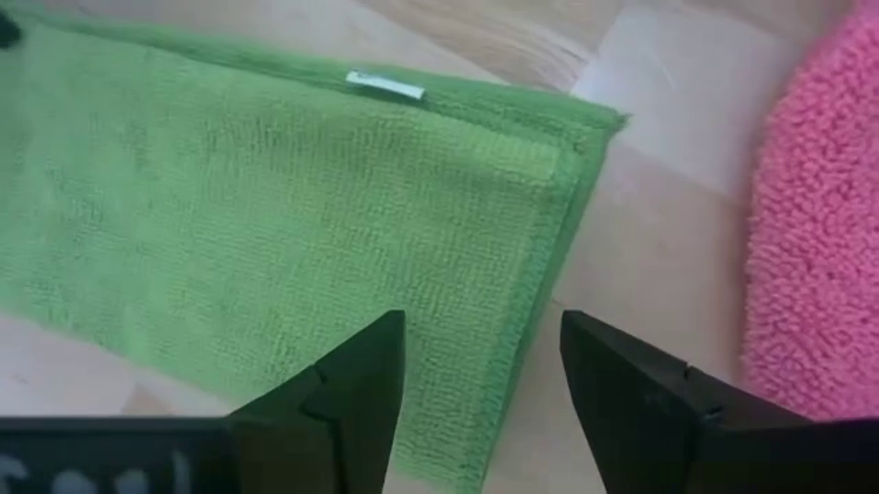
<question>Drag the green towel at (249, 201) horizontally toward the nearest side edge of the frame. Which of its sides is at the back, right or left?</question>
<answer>right</answer>
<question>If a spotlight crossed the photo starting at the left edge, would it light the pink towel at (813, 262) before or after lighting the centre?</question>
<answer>after</answer>
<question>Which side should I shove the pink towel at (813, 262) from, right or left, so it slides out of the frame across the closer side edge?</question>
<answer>left</answer>
